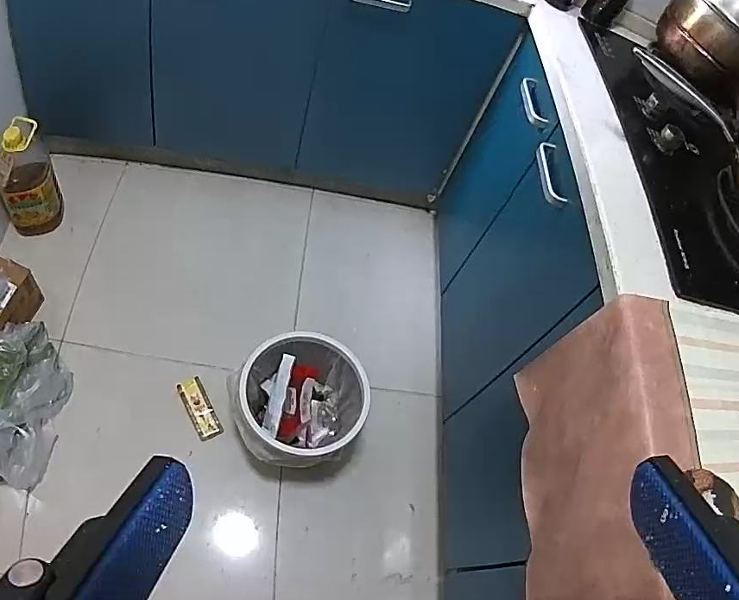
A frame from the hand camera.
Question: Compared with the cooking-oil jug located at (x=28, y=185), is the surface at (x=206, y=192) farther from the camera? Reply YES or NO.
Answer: YES

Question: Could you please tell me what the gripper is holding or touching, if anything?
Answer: The gripper does not appear to be holding anything; its jaws are open.

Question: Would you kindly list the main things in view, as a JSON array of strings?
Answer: ["trash bin", "yellow packet", "jug of oil", "cardboard box", "plastic bags", "cabinets", "counter", "stove", "metal pot", "brown sheet", "tiled floor"]

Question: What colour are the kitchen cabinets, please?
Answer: The kitchen cabinets are blue.

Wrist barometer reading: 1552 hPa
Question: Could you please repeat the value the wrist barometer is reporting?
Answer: 1552 hPa

